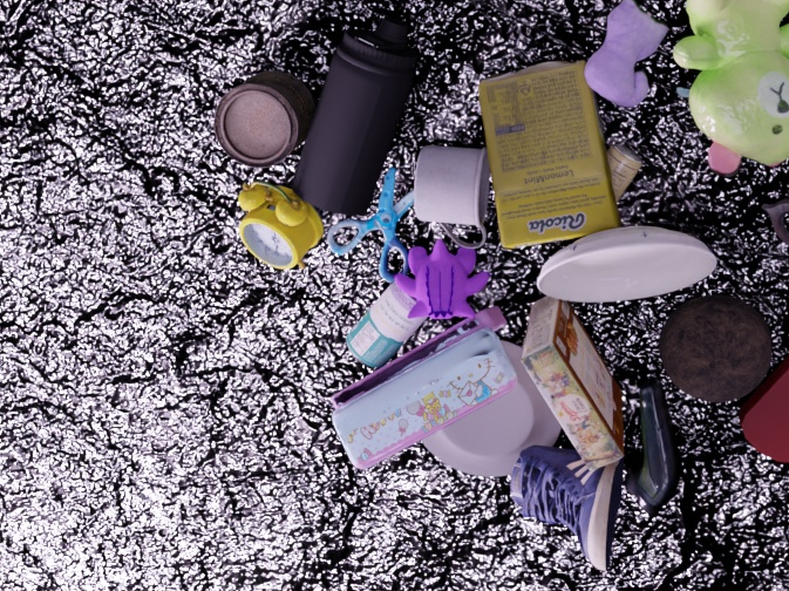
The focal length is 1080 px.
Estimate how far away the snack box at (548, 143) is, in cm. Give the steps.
Edge pixels: (532, 66), (561, 240)
Physical size ≈ 18.0 cm
Apparent size = √((561 − 532)² + (240 − 66)²) = 176 px
Distance = focal length × physical size / apparent size = 1080 × 18.0 / 176 = 110.5 cm
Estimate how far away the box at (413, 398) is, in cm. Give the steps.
Edge pixels: (338, 439), (501, 348)
Physical size ≈ 20.5 cm
Apparent size = √((501 − 338)² + (439 − 348)²) = 187 px
Distance = focal length × physical size / apparent size = 1080 × 20.5 / 187 = 118.4 cm
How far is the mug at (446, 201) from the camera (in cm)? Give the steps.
Edge pixels: (457, 146), (457, 243)
Physical size ≈ 10.2 cm
Apparent size = 243 − 146 = 97 px
Distance = focal length × physical size / apparent size = 1080 × 10.2 / 97 = 113.6 cm
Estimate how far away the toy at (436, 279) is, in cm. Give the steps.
Edge pixels: (394, 277), (489, 276)
Physical size ≈ 10.2 cm
Apparent size = √((489 − 394)² + (277 − 276)²) = 95 px
Distance = focal length × physical size / apparent size = 1080 × 10.2 / 95 = 116.0 cm
